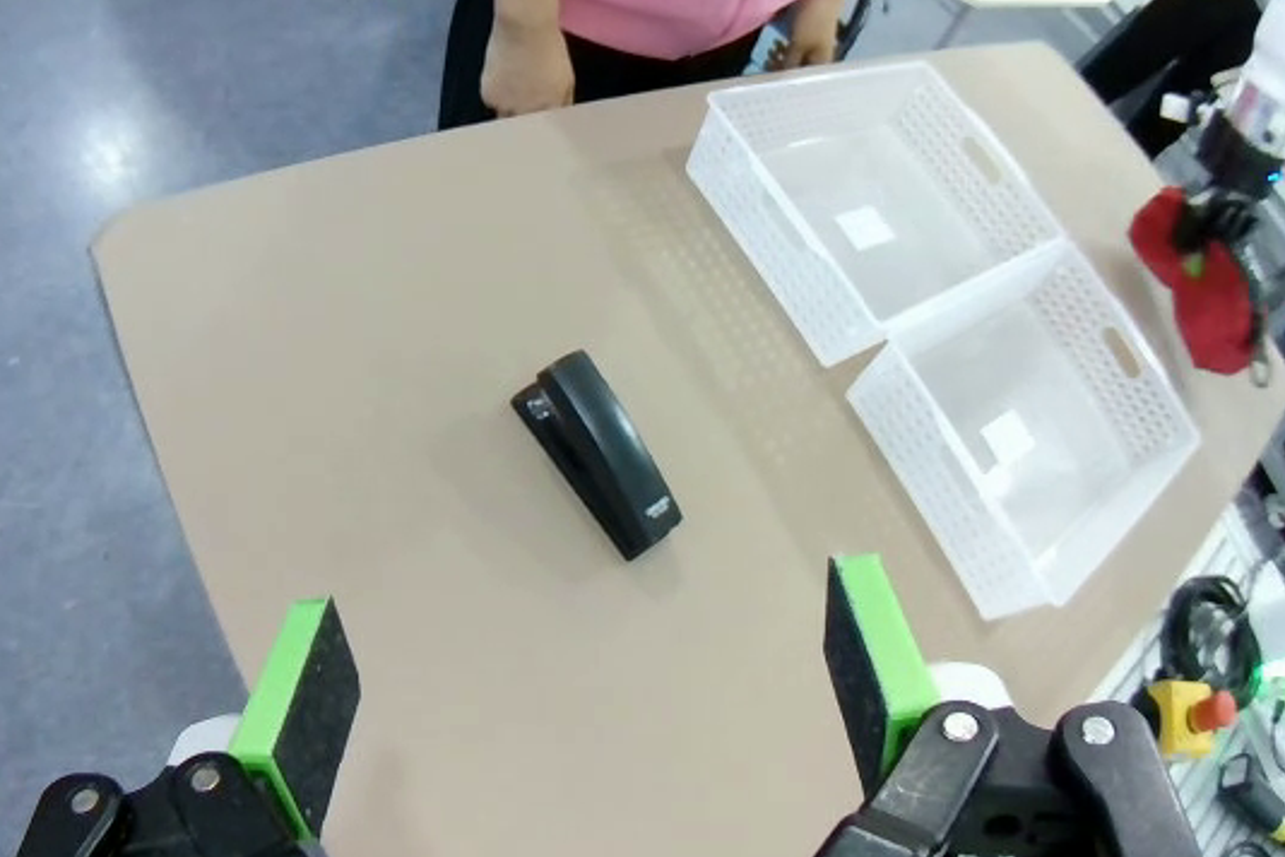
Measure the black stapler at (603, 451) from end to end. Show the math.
True size: about 11.2 cm
Endpoints: (543, 370), (664, 535)
Apparent size = sqrt((664 - 543)^2 + (535 - 370)^2) = 205 px
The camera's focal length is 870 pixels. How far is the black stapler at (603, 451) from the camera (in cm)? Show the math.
Distance from the camera = focal length * true size / apparent size = 870 * 11.2 / 205 = 47.5 cm
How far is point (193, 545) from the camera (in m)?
0.429
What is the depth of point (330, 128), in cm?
178.9
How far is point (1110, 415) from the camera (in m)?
0.649
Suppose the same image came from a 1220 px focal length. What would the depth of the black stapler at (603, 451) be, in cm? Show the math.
Distance from the camera = focal length * true size / apparent size = 1220 * 11.2 / 205 = 66.7 cm
